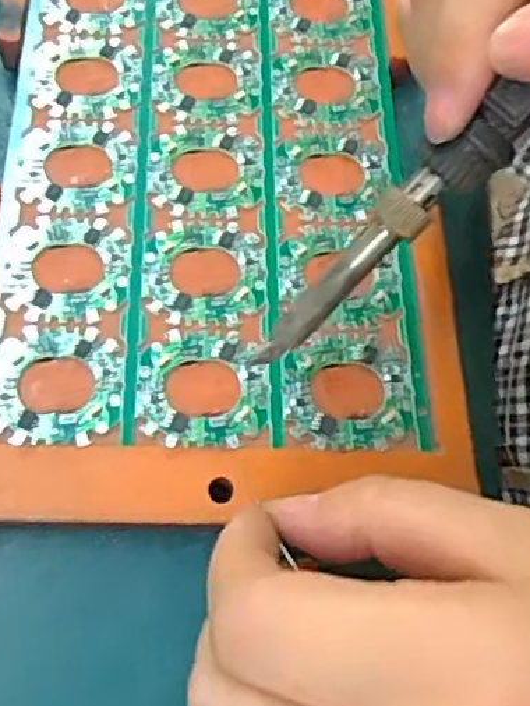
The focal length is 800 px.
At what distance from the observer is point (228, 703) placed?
15.1 cm

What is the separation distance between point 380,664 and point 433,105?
110mm

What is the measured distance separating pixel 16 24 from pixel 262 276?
0.119m

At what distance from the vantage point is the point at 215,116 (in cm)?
24.9

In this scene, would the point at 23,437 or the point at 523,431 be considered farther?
the point at 523,431

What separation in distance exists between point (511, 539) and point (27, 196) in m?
0.158

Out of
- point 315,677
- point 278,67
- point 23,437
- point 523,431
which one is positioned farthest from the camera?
point 523,431

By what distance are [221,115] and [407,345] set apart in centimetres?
9.2

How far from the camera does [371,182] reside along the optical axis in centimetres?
24.8

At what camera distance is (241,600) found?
151 millimetres

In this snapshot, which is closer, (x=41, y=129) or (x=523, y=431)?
(x=41, y=129)

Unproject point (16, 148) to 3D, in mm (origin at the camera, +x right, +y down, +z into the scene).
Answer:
(-76, -62, 236)

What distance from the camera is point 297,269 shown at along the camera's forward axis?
23.5 cm

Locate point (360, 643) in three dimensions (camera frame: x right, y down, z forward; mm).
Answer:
(15, 46, 142)

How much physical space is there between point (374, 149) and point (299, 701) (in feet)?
0.537

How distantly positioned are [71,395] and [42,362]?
1.3 cm

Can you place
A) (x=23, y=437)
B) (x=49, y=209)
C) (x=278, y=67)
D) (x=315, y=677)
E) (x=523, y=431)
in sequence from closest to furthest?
1. (x=315, y=677)
2. (x=23, y=437)
3. (x=49, y=209)
4. (x=278, y=67)
5. (x=523, y=431)

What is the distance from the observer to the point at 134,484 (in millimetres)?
208

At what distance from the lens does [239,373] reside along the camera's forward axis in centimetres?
22.4

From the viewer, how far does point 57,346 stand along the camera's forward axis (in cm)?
22.1

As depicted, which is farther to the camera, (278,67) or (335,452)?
(278,67)

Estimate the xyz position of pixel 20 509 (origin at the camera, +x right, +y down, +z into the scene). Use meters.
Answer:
(-0.060, 0.038, 0.203)

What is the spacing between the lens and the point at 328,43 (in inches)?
10.38
